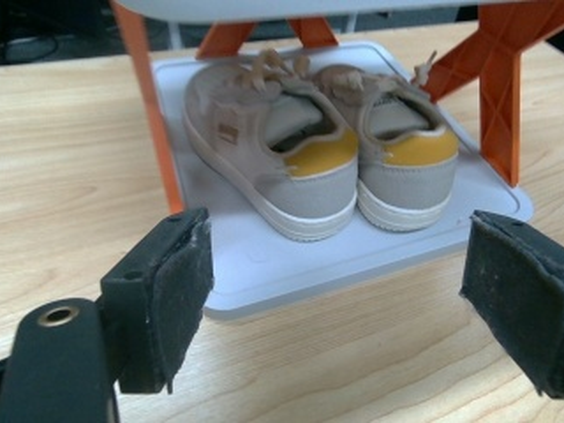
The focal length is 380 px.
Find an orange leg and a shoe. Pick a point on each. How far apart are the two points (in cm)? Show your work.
Orange leg: pixel (515, 23), depth ≈ 25.2 cm
Shoe: pixel (272, 136), depth ≈ 21.9 cm
Gap in the image plane ≈ 17.9 cm
Depth gap = 25.2 - 21.9 = 3.3 cm
Straight-line distance = √(gap in the image plane² + depth gap²) = √(17.9² + 3.3²) = 18.2 cm
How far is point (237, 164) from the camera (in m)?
0.234
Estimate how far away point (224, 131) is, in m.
0.233
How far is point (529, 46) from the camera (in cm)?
24.8
